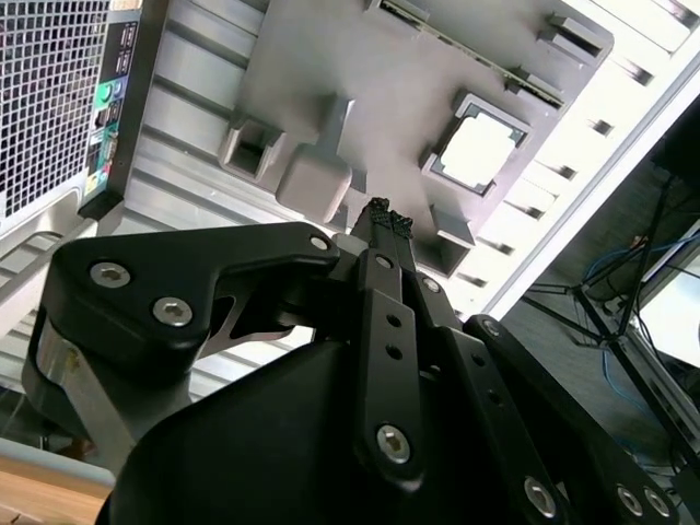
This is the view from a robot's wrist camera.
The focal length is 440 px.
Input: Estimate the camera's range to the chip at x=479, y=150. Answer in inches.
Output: about 12 in
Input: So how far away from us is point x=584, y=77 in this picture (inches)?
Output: about 12 in
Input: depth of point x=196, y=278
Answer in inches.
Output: about 3 in
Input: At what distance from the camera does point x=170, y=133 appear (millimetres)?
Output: about 337 mm
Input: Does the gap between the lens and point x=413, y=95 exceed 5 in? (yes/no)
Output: yes
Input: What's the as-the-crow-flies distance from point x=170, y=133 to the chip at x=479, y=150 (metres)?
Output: about 0.24 m
